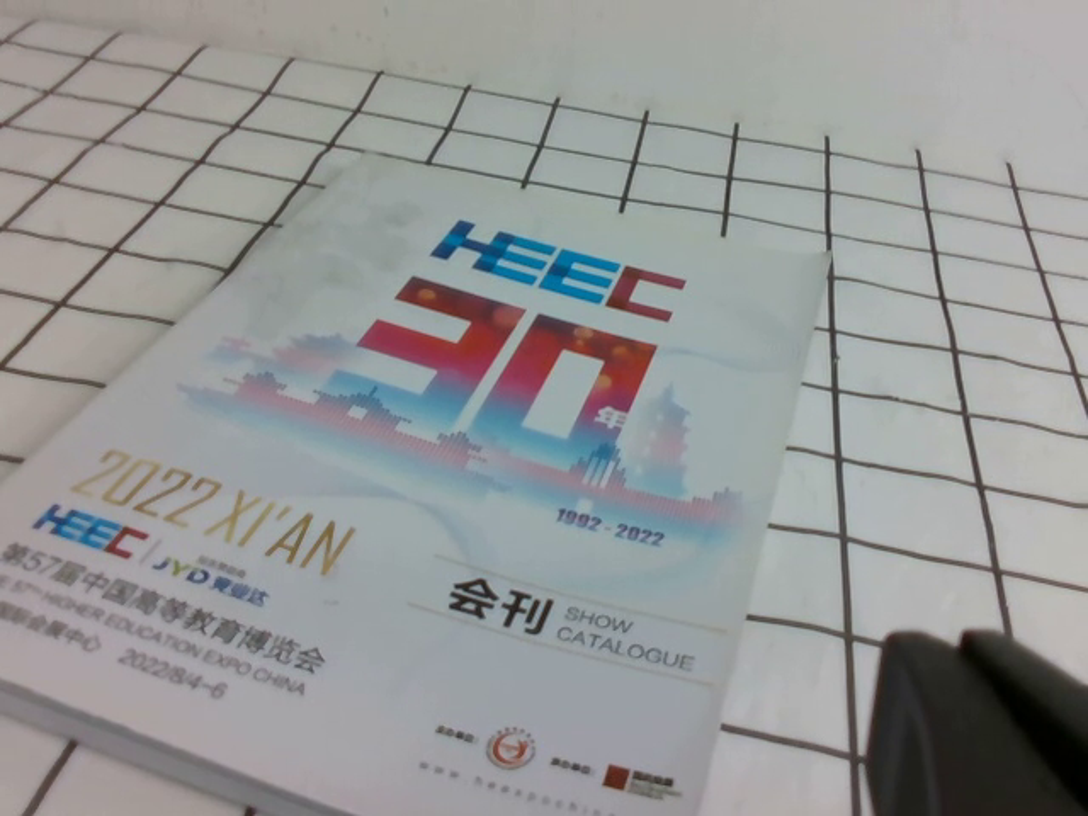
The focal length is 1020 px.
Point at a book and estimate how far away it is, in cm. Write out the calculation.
Position in the image: (442, 459)
Edge pixels: (66, 425), (751, 577)
Size in the image = sqrt((751 - 66)^2 + (577 - 425)^2) = 702 px
True size ≈ 21.9 cm
Distance from the camera = focal length * true size / size in the image = 1020 * 21.9 / 702 = 31.8 cm
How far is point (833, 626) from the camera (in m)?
0.311
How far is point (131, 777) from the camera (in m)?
0.254
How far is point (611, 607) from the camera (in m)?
0.291
